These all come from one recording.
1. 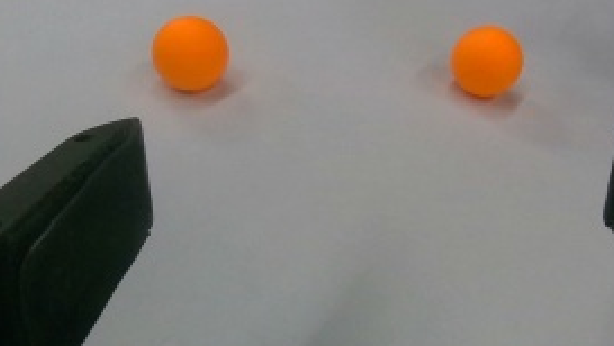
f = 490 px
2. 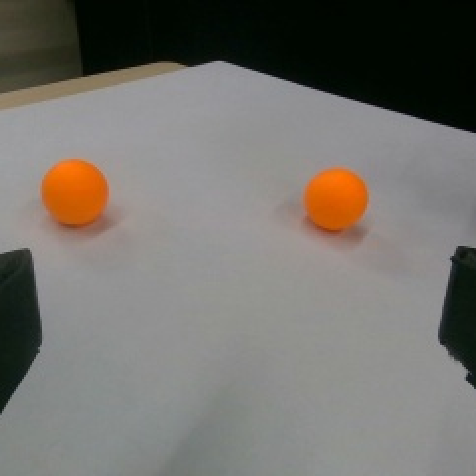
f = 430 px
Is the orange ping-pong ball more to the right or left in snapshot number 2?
left

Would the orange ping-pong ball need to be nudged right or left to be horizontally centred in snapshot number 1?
right

